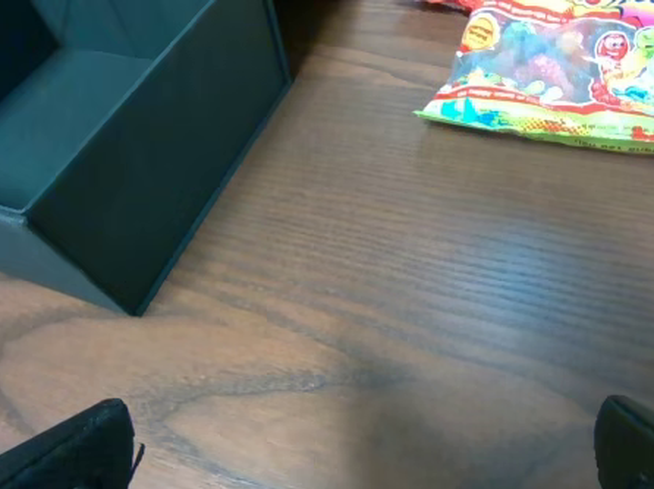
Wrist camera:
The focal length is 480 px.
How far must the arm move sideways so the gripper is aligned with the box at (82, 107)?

left: 17.9 centimeters

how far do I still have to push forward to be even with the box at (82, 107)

24.7 centimeters

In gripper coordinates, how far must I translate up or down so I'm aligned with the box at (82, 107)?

up: 3.5 centimeters

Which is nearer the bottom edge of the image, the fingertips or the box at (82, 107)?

the fingertips

